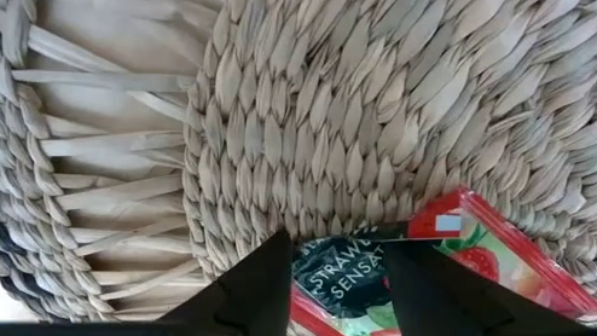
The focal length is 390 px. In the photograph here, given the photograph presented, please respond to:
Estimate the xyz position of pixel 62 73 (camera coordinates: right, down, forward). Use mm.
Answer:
(-48, -19, 80)

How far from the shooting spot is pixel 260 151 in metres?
0.087

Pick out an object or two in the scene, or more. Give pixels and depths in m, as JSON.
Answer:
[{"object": "red tea sachet", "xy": [498, 264], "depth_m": 0.088}]

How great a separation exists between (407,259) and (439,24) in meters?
0.049

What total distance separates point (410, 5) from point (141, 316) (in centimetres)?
11.3

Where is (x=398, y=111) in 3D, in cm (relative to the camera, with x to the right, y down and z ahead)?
(2.0, -1.1, 7.7)

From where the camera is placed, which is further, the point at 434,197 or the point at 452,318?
the point at 434,197

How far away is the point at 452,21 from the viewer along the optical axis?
0.230 feet

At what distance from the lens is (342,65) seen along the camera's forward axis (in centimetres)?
7.4

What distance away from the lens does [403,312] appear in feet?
0.298

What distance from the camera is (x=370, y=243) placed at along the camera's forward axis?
3.65 inches

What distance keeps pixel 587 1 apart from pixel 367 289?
7.5 centimetres

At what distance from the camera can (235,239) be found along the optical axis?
0.101 meters

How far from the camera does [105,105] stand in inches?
3.29

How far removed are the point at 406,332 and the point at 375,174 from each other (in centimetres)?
3.8

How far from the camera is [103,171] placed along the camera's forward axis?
92 mm
